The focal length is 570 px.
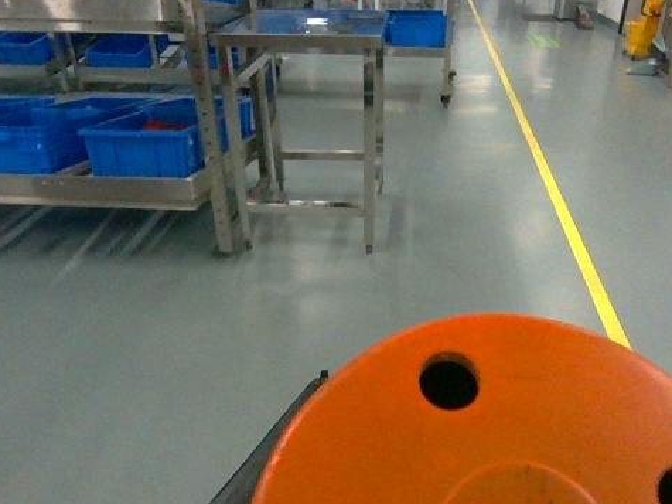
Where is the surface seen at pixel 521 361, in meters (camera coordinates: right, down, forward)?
(0.027, 0.016, 0.082)

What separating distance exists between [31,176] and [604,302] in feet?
6.54

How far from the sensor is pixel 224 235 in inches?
85.53

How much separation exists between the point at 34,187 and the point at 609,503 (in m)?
2.23

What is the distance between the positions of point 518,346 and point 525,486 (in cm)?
2.1

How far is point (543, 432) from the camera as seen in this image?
7.5 centimetres

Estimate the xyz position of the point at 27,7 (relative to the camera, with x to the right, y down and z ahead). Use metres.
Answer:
(-0.878, -0.698, 1.712)

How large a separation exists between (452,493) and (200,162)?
2070 millimetres

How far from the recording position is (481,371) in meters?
0.08

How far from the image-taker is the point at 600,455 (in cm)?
7.2

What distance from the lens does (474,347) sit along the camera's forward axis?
84mm

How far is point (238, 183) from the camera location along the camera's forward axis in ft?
7.04

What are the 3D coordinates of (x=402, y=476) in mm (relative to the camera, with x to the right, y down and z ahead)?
(9, 30, 73)

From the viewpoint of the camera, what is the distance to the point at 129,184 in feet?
6.44

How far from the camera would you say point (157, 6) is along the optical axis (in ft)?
5.45

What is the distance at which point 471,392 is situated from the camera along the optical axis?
0.284 feet

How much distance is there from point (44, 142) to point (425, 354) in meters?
2.20
